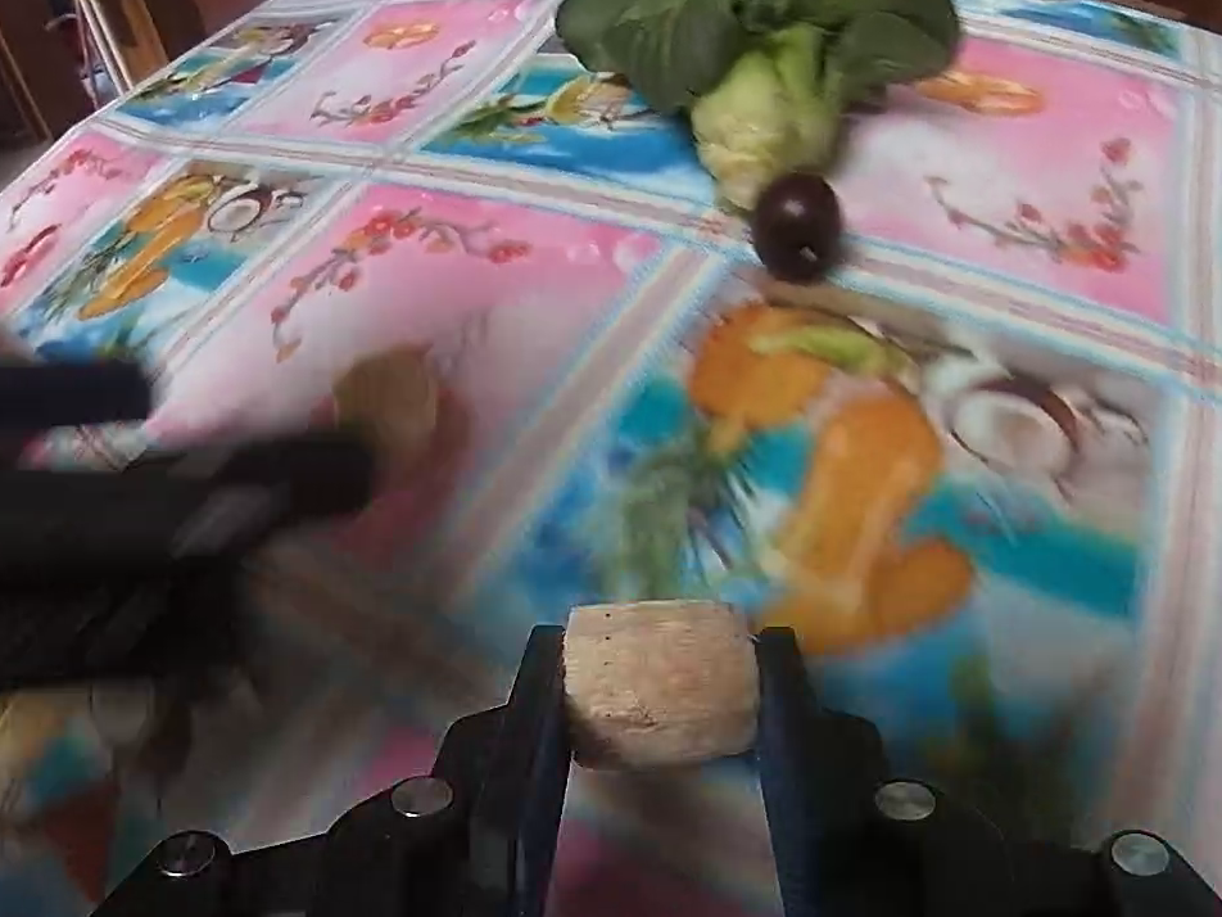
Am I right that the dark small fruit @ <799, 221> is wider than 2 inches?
No
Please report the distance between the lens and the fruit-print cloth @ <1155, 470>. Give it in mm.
Close to 154 millimeters.
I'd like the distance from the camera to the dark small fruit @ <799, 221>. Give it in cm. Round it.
19 centimeters from the camera.
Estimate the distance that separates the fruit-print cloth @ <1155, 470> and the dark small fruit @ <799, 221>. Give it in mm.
Around 105 millimeters.
